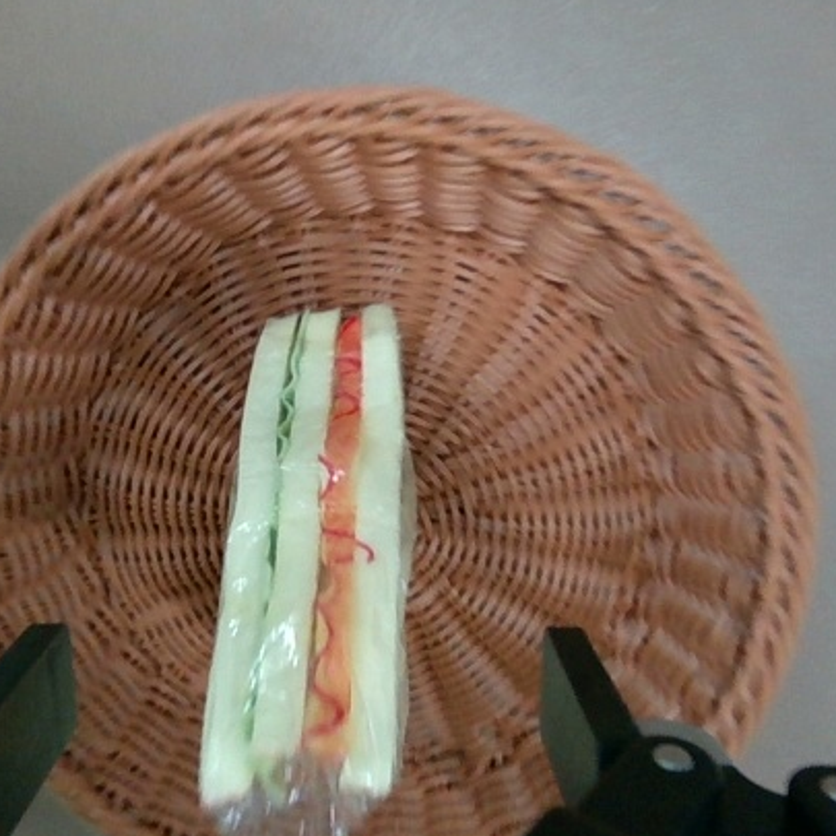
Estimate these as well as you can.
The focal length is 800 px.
| gripper lateral delta to the round reddish-brown woven wicker basket located at (618, 393) | right: 4.0 inches |
| gripper-frame up/down to the round reddish-brown woven wicker basket located at (618, 393) | up: 1.1 inches |
| the round reddish-brown woven wicker basket located at (618, 393) forward separation from the jaw tips along the approach axis | 5.2 inches |
